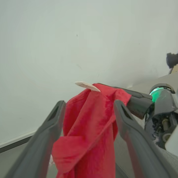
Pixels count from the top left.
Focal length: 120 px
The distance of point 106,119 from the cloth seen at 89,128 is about 27 mm.
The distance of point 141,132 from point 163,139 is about 94 mm.
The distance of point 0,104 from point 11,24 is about 353 mm.
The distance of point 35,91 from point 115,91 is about 548 mm.
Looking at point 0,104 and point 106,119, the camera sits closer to point 106,119.
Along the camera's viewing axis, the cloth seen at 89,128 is 159 mm out.
